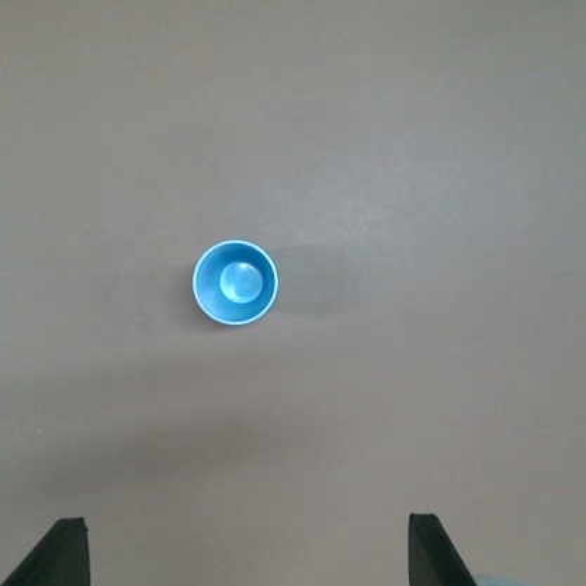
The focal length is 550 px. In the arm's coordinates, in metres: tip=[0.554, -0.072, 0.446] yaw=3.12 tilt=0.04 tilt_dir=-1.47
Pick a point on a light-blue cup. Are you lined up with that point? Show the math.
Light-blue cup: at (235, 276)
Spot straight below the gripper: (273, 350)
Error right in the image: about -0.040 m
Error up in the image: about 0.083 m
Image right, in the arm's axes = (cos(yaw), sin(yaw)) = (cos(3.12), sin(3.12)) = (-1.000, 0.022)
Image up, in the arm's axes = (-sin(yaw), cos(yaw)) = (-0.022, -1.000)
Move = error right * image right + error up * image up = -0.040 * (-1.000, 0.022) + 0.083 * (-0.022, -1.000) = (0.038, -0.084) m
New position = tip + move = (0.554, -0.072) + (0.038, -0.084) = (0.592, -0.156) m
Distance to move = sqrt(0.038^2 + (-0.084)^2) = 0.092 m
Lined up (within 0.02 m)? 0.092 >= 0.02, so no
